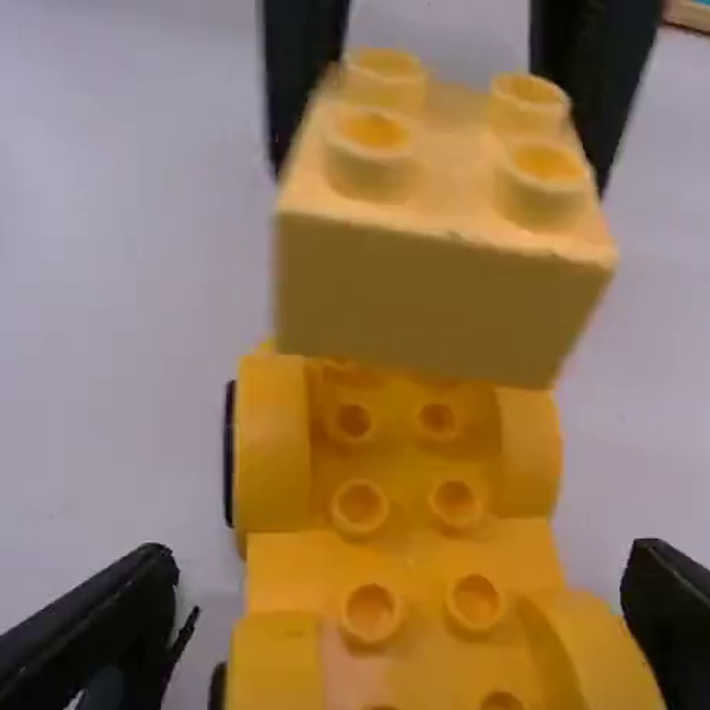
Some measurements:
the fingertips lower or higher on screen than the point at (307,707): higher
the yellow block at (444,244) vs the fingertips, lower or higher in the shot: higher
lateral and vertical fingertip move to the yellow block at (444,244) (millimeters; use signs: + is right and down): 4, -59
